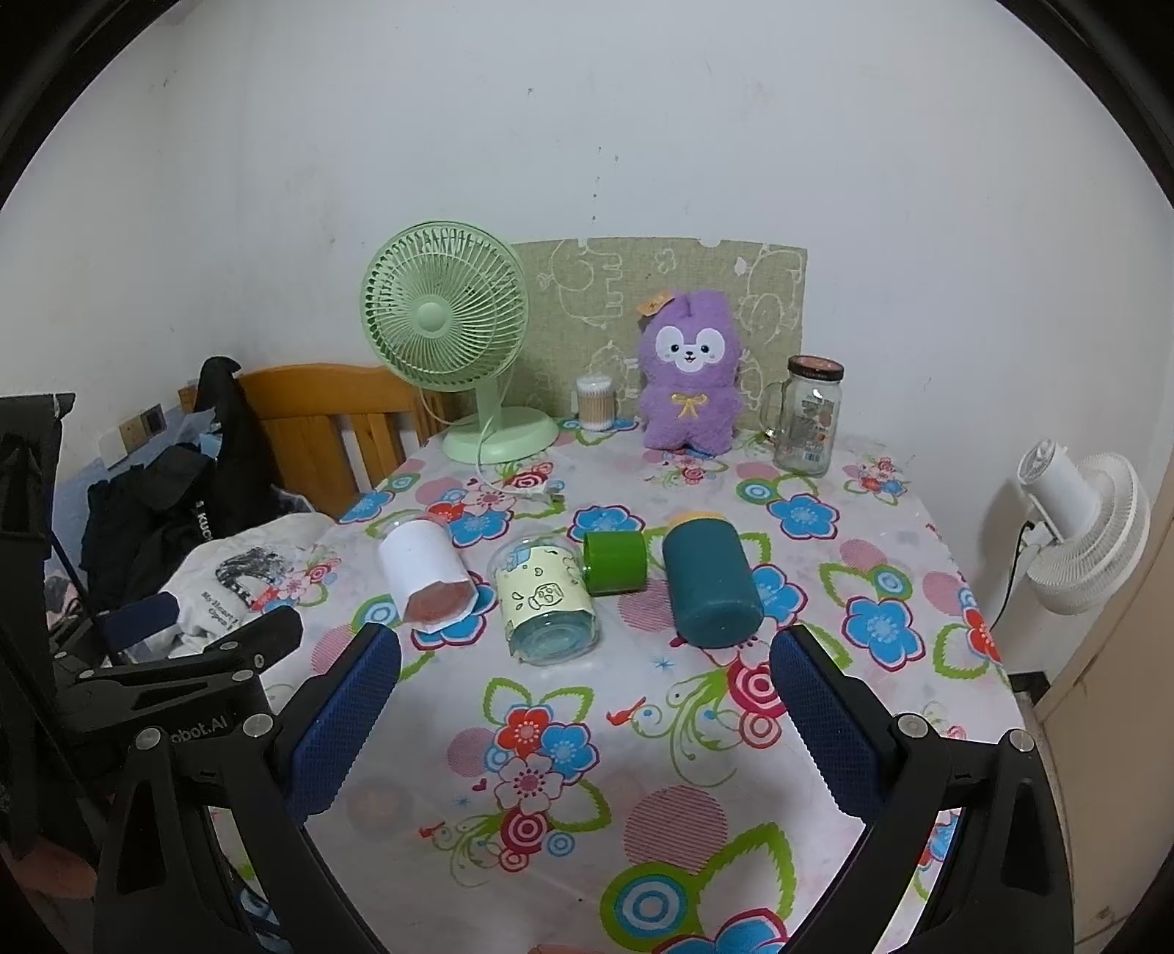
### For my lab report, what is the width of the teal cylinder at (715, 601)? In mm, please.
62

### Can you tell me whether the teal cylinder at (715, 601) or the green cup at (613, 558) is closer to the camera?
teal cylinder

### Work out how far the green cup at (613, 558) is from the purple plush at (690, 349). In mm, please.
332

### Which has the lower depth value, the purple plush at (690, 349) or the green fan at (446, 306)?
green fan

